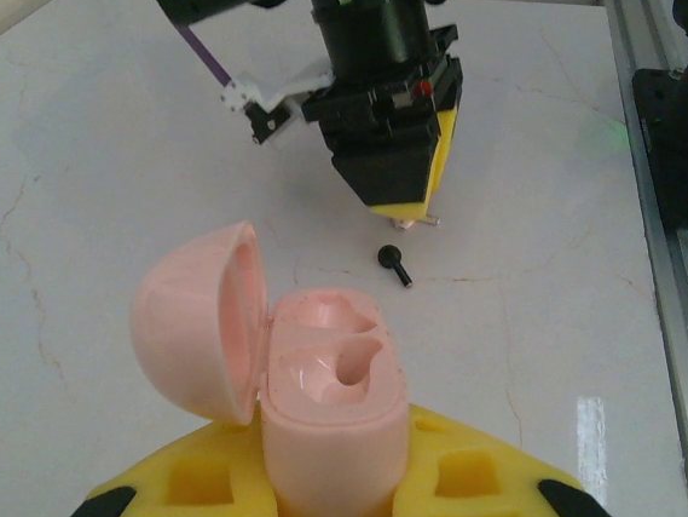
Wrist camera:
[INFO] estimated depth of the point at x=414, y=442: 7.2 centimetres
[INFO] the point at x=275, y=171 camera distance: 38.9 centimetres
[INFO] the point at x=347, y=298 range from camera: 8.7 centimetres
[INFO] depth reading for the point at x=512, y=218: 34.7 centimetres
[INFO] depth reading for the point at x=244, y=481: 6.5 centimetres
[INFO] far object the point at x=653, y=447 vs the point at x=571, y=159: The point at x=571, y=159
